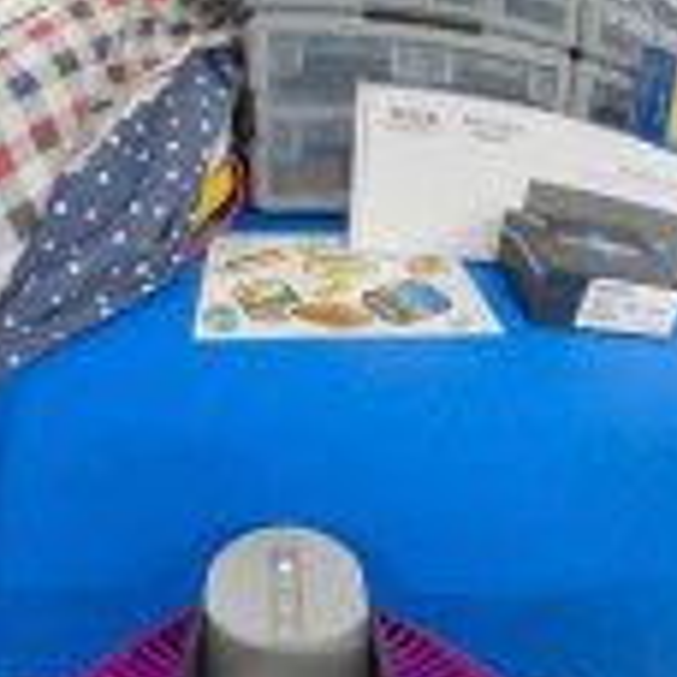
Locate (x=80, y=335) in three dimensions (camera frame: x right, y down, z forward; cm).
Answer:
(-17.4, -0.6, 32.4)

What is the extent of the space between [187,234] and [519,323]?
25.0 cm

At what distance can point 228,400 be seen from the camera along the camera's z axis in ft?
0.928

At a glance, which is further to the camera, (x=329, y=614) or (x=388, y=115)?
(x=388, y=115)

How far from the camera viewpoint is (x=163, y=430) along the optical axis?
0.860ft

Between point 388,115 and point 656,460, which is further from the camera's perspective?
point 388,115

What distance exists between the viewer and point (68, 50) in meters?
0.271

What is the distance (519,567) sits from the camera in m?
0.211

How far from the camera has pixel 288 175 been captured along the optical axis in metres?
0.445

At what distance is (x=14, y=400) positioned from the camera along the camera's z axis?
27.1cm

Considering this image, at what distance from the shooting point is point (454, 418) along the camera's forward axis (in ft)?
0.933

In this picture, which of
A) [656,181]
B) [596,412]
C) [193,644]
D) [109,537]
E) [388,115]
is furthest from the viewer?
[656,181]

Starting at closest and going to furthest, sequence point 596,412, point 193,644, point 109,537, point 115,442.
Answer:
point 193,644, point 109,537, point 115,442, point 596,412

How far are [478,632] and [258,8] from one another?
440 mm

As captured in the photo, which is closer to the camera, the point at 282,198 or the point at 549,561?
the point at 549,561

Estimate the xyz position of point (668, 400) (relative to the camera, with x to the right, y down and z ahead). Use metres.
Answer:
(0.239, 0.034, 0.316)

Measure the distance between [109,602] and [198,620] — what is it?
8.6 cm

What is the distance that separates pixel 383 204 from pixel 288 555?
1.023 ft

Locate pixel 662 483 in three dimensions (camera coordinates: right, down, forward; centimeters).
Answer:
(19.5, 7.7, 25.5)

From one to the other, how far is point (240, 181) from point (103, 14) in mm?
184

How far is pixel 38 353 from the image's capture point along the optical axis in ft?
0.980

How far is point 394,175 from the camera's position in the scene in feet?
1.266

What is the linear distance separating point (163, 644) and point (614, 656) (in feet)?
0.629
